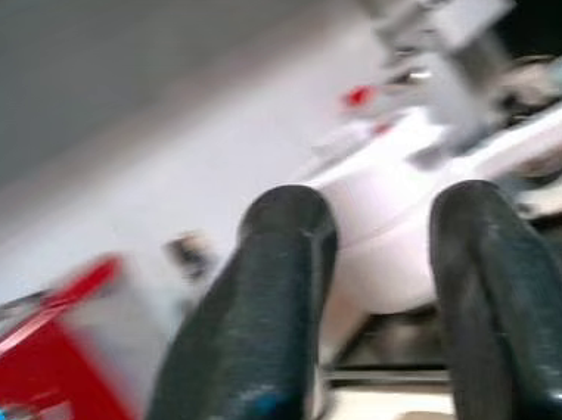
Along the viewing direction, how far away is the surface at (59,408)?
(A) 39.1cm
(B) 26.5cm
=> (A)
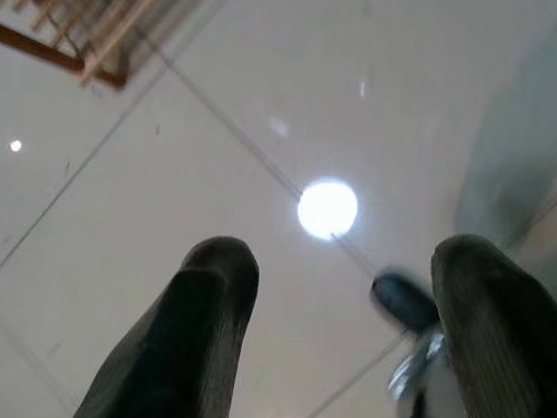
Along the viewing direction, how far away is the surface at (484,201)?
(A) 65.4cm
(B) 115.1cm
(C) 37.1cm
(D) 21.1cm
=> (A)
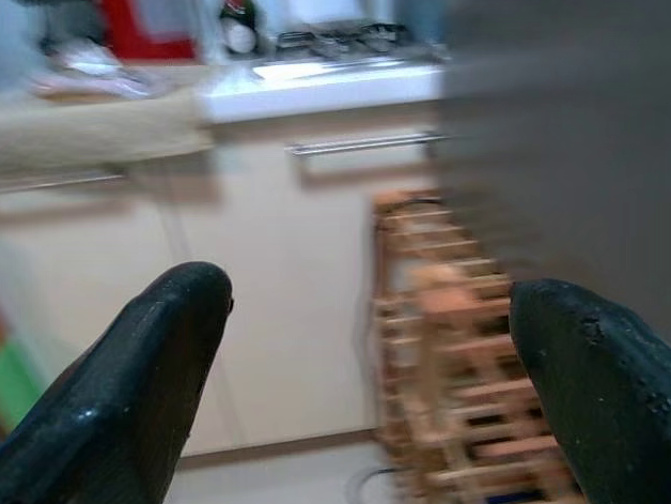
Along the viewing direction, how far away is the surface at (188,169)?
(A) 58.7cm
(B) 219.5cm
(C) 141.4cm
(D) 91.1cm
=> (A)
